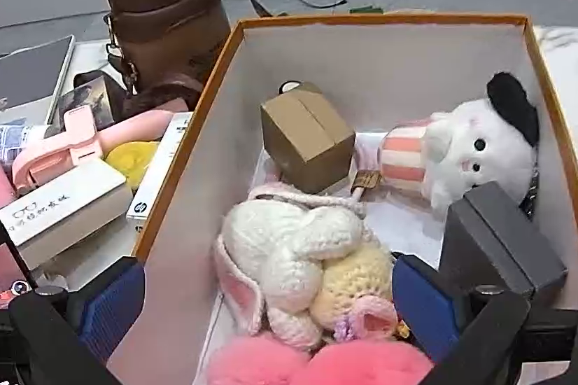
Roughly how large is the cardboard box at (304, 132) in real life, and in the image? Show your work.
True size ≈ 7.6 cm
Endpoints: (282, 92), (334, 184)
Size in pixels = √((334 - 282)² + (184 - 92)²) = 106 px
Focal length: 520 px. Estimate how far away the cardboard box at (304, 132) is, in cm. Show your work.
Distance = focal length × true size / size in pixels = 520 × 7.6 / 106 = 37.3 cm
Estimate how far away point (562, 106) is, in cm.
41.9
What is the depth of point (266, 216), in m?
0.311
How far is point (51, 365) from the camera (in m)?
0.070
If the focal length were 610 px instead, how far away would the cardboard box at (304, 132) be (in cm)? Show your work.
Distance = focal length × true size / size in pixels = 610 × 7.6 / 106 = 43.7 cm
